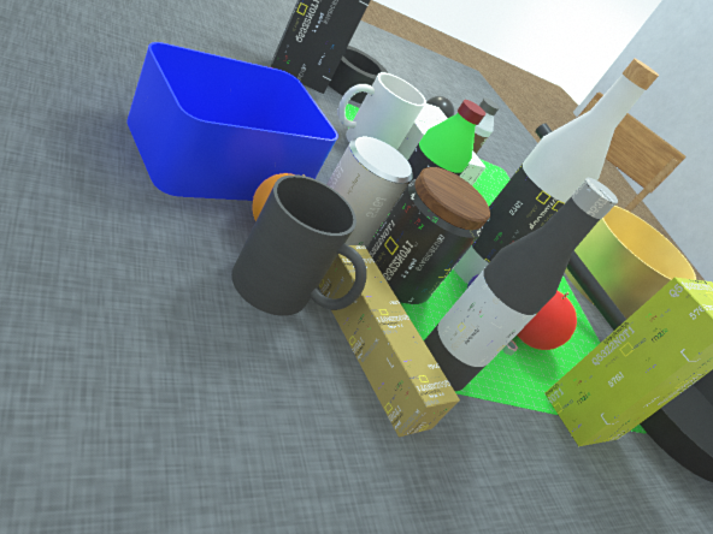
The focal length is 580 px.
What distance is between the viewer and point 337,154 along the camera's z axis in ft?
2.622

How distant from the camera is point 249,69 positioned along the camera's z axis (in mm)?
662

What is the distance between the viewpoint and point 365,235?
62.3 centimetres

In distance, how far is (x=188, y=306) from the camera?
0.482 m

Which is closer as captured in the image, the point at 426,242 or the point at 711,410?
the point at 426,242

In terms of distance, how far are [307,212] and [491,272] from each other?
17.5 cm

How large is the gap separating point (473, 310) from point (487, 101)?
516 mm

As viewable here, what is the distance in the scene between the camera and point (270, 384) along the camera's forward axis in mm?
465

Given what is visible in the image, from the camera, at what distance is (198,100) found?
66.1 centimetres

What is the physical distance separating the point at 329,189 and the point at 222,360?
0.175 metres

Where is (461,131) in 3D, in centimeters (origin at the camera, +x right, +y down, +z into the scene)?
(11.9, -15.3, 65.6)

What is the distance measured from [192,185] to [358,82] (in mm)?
458

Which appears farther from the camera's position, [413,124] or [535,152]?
[413,124]

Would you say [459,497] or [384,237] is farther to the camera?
[384,237]

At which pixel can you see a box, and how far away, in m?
(649, 360), 0.537 m

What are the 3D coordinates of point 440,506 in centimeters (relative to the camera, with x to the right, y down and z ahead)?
(6.5, 18.8, 45.8)

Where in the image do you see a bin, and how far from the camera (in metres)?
[218, 148], 0.553 metres

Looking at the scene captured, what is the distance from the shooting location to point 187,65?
622 millimetres

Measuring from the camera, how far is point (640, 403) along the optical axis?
0.554 metres

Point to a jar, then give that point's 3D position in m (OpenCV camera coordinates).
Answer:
(428, 233), at (0.069, -0.032, 0.563)
